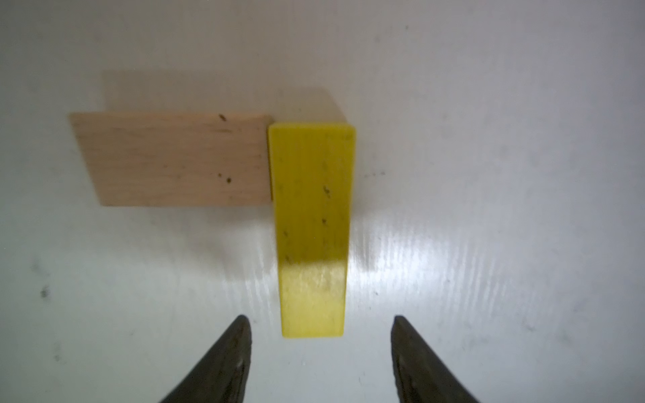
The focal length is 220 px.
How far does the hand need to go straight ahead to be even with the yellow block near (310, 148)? The yellow block: 11 mm.
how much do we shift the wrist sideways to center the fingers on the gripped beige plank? Roughly 54 mm left.
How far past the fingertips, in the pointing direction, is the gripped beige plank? The gripped beige plank is 11 mm ahead.
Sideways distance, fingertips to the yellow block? Just about 4 mm left.
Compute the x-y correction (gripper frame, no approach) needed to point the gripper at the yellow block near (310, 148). You'd move 4 mm left and 69 mm up.
